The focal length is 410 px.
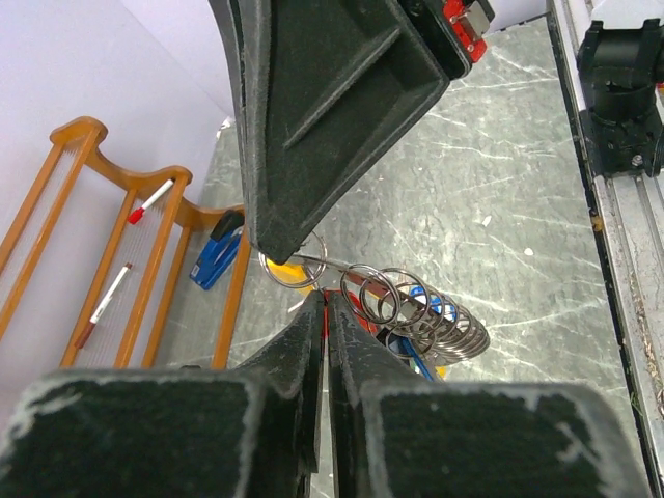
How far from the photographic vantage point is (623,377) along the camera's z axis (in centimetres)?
40.7

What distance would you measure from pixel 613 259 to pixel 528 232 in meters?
0.10

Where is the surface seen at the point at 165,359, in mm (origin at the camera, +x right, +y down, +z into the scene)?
(-295, 192, 719)

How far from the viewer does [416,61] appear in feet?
0.41

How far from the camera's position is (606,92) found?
1.568 ft

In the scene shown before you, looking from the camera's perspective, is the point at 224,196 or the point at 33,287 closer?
the point at 33,287

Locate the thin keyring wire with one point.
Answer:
(323, 260)

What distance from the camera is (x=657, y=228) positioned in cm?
44.9

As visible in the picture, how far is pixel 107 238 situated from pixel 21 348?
0.684 feet

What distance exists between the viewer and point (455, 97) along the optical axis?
67.6cm

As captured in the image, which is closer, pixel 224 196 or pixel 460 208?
pixel 460 208

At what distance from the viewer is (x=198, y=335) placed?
70.9cm

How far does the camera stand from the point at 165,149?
0.85 metres

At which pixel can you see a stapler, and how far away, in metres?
(217, 261), 0.736 metres

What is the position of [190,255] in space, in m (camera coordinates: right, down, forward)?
(-0.280, 0.008, 0.807)

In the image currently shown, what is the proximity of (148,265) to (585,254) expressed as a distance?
0.58 m

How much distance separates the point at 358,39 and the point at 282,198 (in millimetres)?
55

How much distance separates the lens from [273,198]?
4.92 inches
